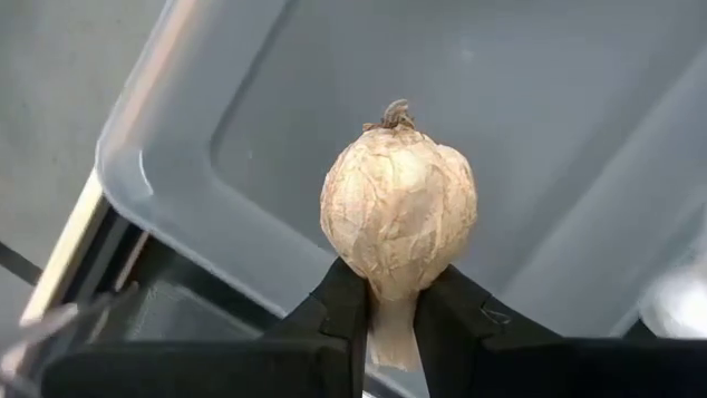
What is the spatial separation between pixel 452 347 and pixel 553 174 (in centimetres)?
14.2

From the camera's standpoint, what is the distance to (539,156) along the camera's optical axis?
0.18 m

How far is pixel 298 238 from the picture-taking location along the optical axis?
188 mm

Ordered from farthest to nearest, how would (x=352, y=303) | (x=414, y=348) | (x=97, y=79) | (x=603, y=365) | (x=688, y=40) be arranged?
(x=97, y=79)
(x=688, y=40)
(x=414, y=348)
(x=352, y=303)
(x=603, y=365)

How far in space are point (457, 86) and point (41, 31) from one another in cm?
139.7

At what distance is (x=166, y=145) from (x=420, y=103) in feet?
0.39

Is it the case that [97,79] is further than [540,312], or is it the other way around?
[97,79]

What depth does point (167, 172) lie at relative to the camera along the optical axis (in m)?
0.15

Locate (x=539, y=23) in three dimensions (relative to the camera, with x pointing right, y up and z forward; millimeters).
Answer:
(86, 81, 166)

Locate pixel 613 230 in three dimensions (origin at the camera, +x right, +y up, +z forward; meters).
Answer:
(0.131, -0.016, 0.179)

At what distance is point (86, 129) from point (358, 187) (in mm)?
1333

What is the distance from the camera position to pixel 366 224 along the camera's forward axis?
0.08m

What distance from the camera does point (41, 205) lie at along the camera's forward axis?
1.17 meters

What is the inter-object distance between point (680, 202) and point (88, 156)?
4.512 feet

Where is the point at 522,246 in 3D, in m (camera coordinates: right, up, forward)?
(0.087, -0.025, 0.184)

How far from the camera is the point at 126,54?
3.464 feet

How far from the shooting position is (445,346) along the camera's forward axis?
7.1 cm

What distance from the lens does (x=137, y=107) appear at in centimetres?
12.9

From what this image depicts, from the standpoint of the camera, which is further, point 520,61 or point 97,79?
point 97,79

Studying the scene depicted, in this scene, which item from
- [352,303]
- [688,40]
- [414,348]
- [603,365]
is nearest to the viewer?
[603,365]

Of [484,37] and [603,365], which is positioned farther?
[484,37]

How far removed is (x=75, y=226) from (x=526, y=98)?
0.24 m

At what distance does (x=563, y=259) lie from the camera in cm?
18.4
